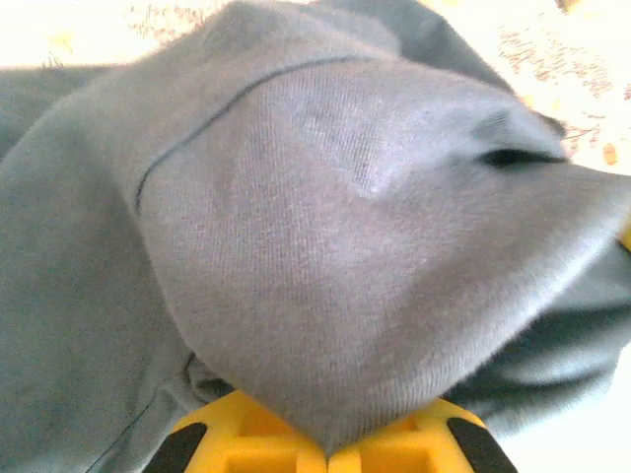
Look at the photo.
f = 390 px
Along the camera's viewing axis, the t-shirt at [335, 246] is 7.0 centimeters out.
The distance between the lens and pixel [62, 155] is 12.5 centimeters.
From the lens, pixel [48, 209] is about 12.7 centimeters away.
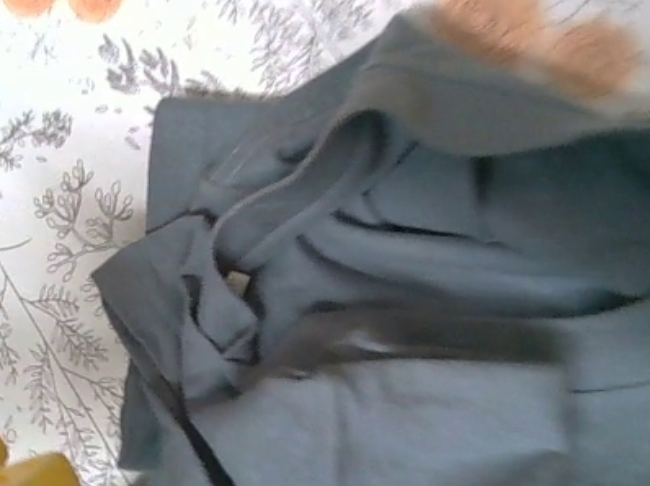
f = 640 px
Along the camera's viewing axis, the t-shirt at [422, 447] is 18.7 centimeters out.
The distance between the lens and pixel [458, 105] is 20.6 centimeters.
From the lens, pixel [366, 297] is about 22.9 centimeters away.
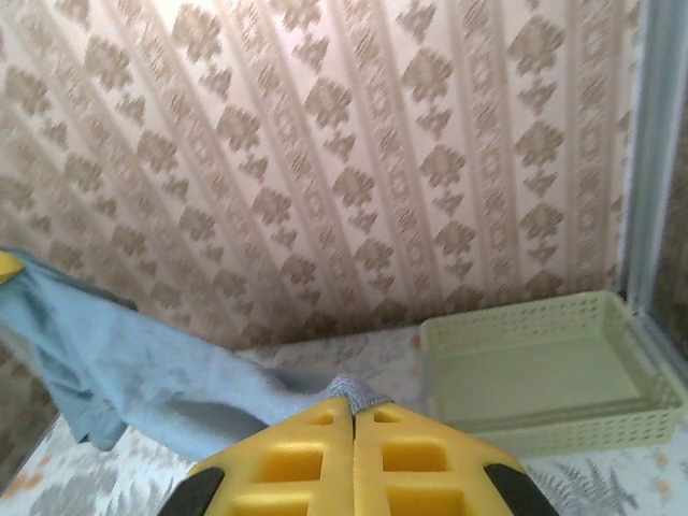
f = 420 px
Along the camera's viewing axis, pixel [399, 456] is 7.2 centimeters out.
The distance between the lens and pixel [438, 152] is 62.7 centimeters.
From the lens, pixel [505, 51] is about 54.3 centimeters away.
